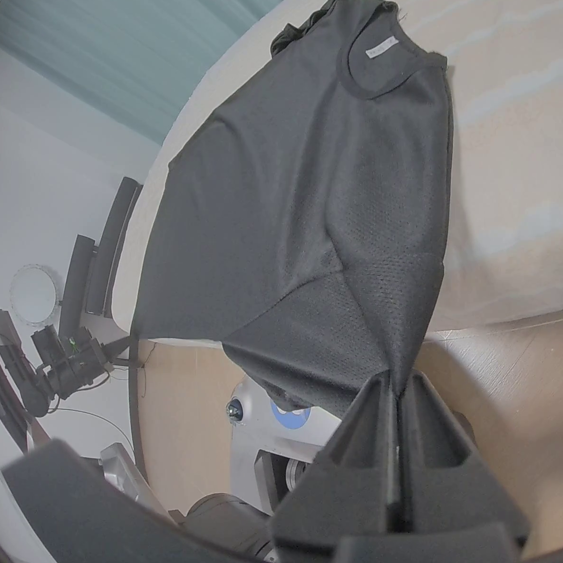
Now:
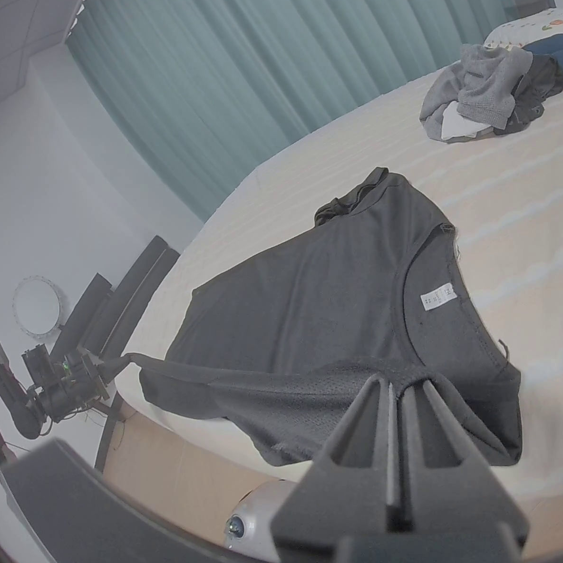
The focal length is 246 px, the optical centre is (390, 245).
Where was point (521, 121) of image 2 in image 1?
out of view
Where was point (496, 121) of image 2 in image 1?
out of view
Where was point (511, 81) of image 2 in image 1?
out of view
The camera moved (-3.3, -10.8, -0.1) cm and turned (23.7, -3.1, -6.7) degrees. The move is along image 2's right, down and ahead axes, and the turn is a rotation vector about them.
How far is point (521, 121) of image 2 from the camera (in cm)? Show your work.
Same point in image 1: out of view, so can't triangulate
Depth by eye ≈ 35.7 cm
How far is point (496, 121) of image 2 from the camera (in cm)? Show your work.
Same point in image 1: out of view, so can't triangulate
Depth by eye ≈ 35.4 cm
